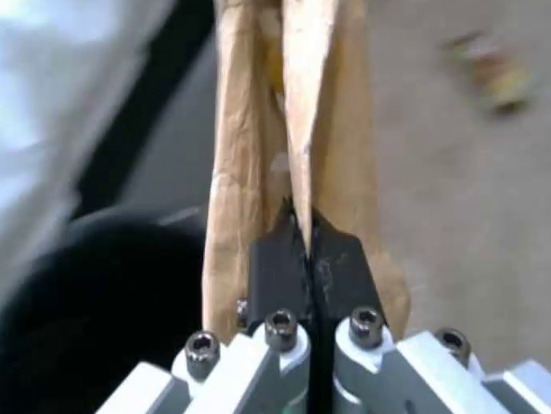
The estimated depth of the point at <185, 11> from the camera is 89cm.
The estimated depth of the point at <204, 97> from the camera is 91cm.
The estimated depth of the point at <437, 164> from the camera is 67cm.
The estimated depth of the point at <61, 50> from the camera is 60cm.
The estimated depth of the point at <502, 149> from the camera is 62cm.
